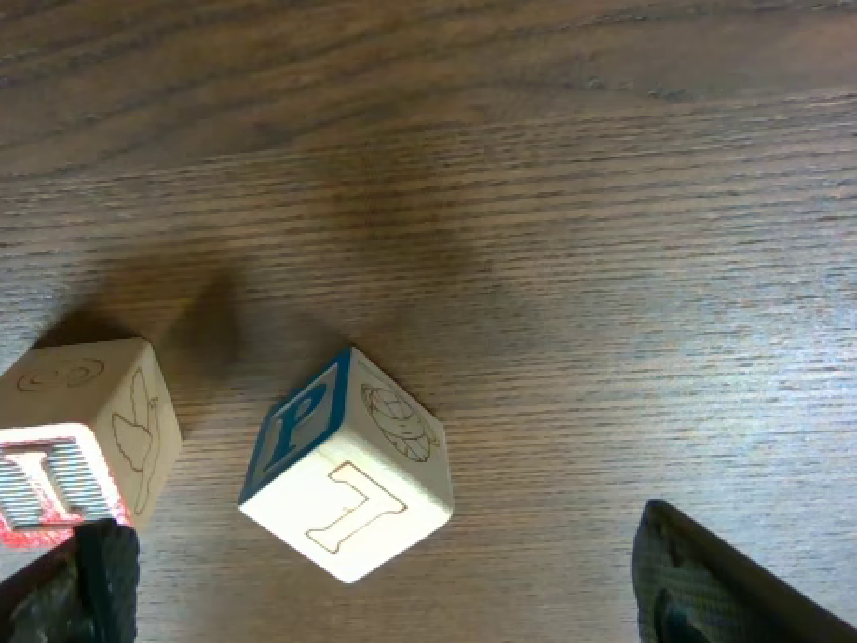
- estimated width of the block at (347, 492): 42 millimetres
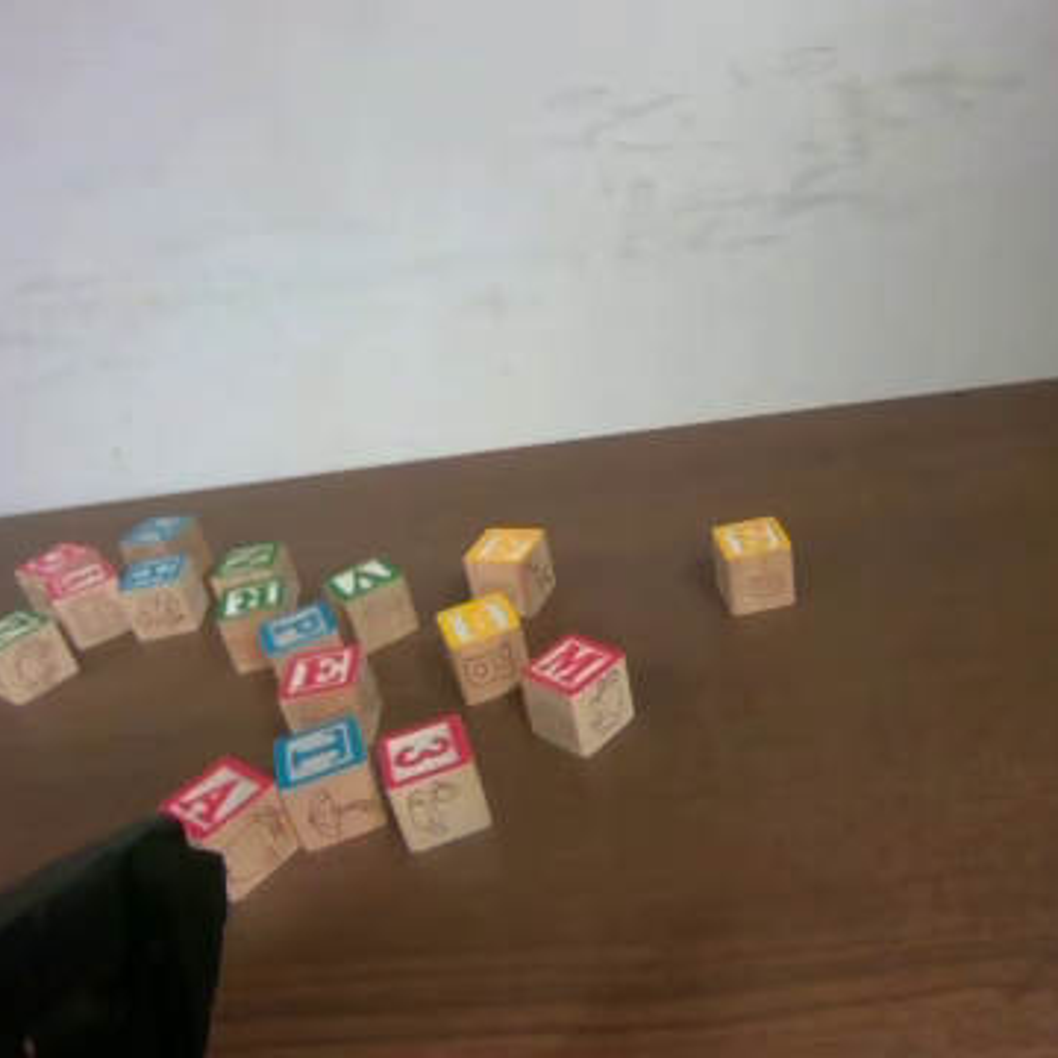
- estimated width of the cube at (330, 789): 30 millimetres
